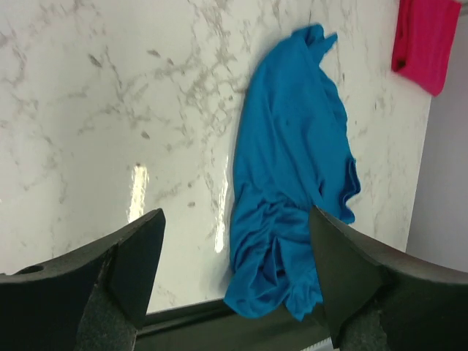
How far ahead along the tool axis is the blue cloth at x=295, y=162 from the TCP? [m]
About 0.229m
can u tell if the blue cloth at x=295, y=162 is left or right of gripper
Right
